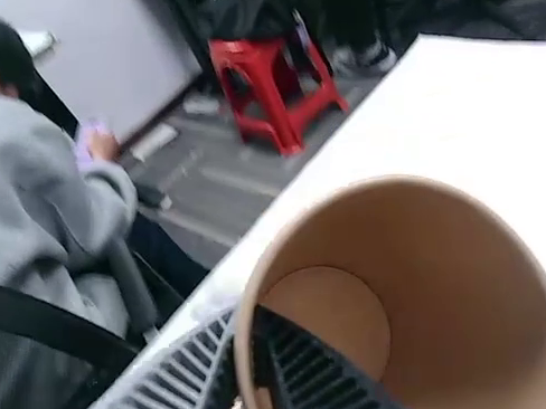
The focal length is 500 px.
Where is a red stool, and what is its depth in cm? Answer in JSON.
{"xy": [260, 63], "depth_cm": 169.6}
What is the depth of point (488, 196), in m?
0.46
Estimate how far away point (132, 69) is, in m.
2.19
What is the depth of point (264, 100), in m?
1.77
